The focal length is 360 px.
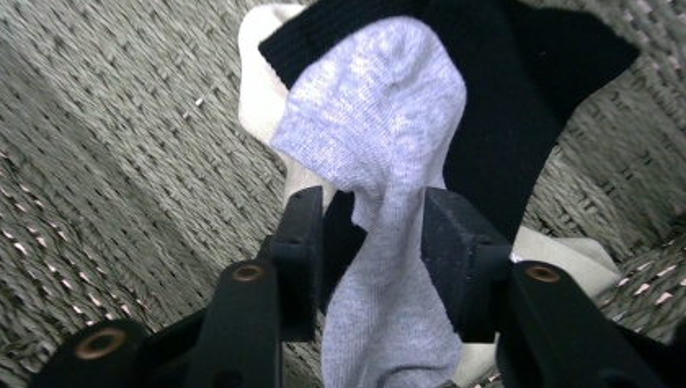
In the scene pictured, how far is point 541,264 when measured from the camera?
0.070m

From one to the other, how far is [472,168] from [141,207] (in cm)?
16.4

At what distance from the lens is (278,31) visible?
134mm

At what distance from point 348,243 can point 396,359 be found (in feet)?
0.191

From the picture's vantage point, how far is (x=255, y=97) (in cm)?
15.4

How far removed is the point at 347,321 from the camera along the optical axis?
96 mm

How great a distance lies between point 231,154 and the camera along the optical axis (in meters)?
0.177

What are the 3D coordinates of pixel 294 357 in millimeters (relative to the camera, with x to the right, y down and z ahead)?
(-25, 87, 187)

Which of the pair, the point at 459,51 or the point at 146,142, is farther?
the point at 146,142

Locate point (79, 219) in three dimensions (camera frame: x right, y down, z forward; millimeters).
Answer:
(-142, 14, 189)

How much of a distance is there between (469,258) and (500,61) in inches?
3.85

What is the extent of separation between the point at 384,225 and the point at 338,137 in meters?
0.035

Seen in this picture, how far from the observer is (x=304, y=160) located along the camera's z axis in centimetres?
11.1

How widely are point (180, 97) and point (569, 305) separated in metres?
0.178

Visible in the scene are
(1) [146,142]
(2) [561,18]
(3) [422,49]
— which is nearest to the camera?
(3) [422,49]

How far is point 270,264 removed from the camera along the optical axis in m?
0.072

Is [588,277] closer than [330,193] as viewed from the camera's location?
No

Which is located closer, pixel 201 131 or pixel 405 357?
pixel 405 357

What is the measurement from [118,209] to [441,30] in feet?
0.584

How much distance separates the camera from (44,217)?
17.5 centimetres

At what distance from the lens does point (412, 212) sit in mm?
92

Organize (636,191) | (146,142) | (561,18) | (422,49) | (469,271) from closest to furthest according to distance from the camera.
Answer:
(469,271), (422,49), (561,18), (636,191), (146,142)

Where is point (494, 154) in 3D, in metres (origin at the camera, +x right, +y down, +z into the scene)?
(0.061, -0.016, 0.143)
